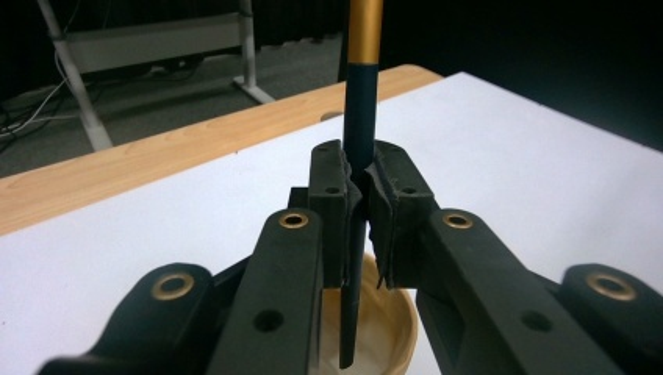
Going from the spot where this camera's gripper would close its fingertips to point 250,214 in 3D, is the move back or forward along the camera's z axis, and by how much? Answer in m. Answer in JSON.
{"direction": "forward", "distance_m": 0.158}

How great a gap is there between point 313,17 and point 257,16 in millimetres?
456

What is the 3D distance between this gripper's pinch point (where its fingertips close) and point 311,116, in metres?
0.332

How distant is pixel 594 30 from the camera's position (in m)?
0.587

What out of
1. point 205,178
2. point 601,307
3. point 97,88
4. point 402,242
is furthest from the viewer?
point 97,88

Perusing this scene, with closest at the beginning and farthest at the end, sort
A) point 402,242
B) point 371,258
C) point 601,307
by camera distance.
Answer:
point 601,307
point 402,242
point 371,258

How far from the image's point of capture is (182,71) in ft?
6.590

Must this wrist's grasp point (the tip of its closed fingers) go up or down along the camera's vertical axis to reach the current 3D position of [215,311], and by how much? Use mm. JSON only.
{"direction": "down", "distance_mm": 28}

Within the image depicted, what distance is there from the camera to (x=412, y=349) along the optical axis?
11.9cm

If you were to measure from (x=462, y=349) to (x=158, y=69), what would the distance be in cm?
222.5

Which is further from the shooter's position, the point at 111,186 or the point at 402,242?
the point at 111,186

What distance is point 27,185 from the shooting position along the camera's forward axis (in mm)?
291

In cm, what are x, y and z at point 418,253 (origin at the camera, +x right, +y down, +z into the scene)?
(2.1, 1.6, 8.2)

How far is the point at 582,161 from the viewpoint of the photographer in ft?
1.233

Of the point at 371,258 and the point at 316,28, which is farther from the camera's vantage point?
the point at 316,28

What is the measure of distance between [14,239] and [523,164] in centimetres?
44.1

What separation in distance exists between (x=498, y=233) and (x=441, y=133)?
155 mm

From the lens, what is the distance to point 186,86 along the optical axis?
1.868 metres

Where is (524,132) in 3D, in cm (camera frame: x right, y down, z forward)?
(23.8, -6.9, 41.6)

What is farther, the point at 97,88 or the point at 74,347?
the point at 97,88

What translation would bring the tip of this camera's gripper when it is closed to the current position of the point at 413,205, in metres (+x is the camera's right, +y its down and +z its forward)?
(0.014, 0.009, -0.028)

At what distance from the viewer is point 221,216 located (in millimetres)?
261

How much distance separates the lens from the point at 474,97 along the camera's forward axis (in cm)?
48.0

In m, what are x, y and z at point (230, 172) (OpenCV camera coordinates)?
(-0.090, -0.013, 0.302)

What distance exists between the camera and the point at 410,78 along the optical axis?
547 mm

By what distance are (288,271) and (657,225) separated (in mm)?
387

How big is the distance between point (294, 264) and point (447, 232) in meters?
0.033
